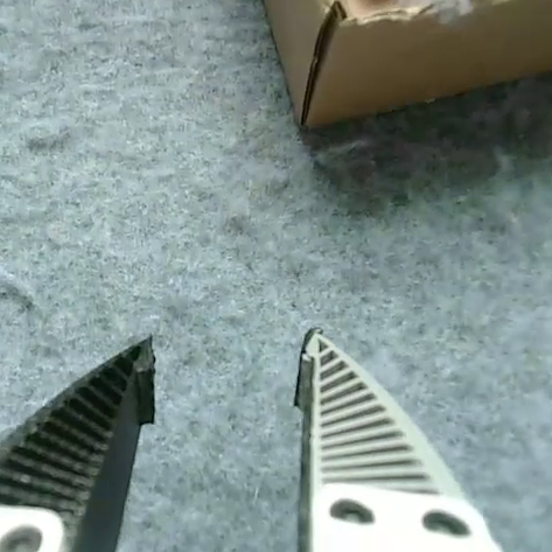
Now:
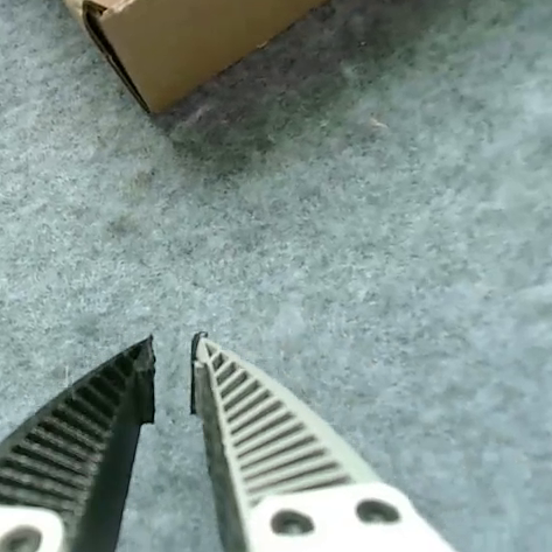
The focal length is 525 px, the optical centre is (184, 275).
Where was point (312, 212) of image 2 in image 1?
[424, 279]
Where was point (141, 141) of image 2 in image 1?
[283, 151]
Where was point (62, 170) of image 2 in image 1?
[197, 148]
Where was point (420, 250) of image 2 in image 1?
[512, 350]
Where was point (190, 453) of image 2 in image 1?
[240, 463]
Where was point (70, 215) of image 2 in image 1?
[193, 194]
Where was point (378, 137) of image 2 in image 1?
[508, 231]
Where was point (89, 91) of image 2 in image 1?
[248, 81]
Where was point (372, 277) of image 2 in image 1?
[461, 359]
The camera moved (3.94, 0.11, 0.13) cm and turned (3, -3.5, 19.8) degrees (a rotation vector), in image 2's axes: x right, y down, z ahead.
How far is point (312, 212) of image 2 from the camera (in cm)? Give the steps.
Match in image 1: (424, 279)
Lens distortion: small
With the camera's turn undone = (424, 279) rotated by (-3, 3.5, -19.8) degrees = (454, 217)
Parallax in x = 454 - 312 = 142 px
Pixels from centre = 454 - 184 = 270 px
Depth = (focal length · move right - pixels from centre · move ahead) / parallax = (525 · 3.94 - 270 · 0.13) / 142 = (2068.5 - 35.1) / 142 = 2033.4 / 142 = 14.3 cm
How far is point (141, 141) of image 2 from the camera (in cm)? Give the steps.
Match in image 1: (283, 151)
Lens distortion: small
With the camera's turn undone = (283, 151) rotated by (-3, 3.5, -19.8) degrees = (271, 147)
Parallax in x = 271 - 141 = 130 px
Pixels from centre = 271 - 184 = 87 px
Depth = (focal length · move right - pixels from centre · move ahead) / parallax = (525 · 3.94 - 87 · 0.13) / 130 = (2068.5 - 11.31) / 130 = 2057.19 / 130 = 15.8 cm
